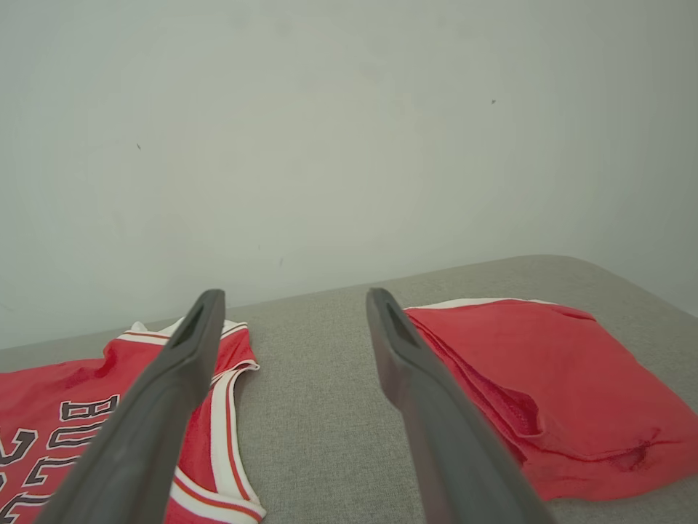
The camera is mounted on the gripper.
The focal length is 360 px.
(1) What's the distance between the garment at pixel <22, 421> and the point at <166, 47> in mm?
Solution: Approximately 502 mm
(2) How far is the garment at pixel <22, 421> from where the picture was taken in mm?
Solution: Approximately 295 mm
(3) What's the z-distance of the point at <536, 458> from the camera in mm?
Solution: Approximately 208 mm
